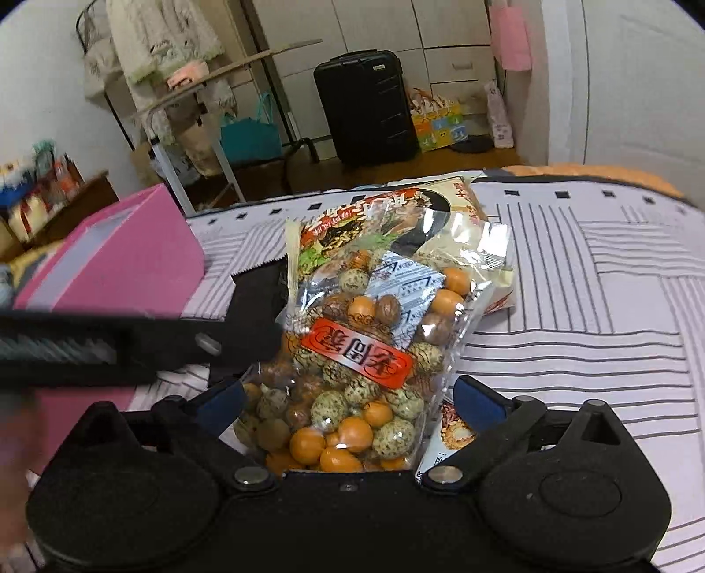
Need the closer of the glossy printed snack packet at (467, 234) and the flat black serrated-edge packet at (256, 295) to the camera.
the glossy printed snack packet

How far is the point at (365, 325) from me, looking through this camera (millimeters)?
160 millimeters

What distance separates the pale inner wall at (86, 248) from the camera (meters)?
0.341 meters

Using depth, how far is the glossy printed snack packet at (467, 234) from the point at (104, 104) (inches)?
80.4 inches

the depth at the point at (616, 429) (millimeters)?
62 millimeters

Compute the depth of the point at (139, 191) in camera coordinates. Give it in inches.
60.5 inches

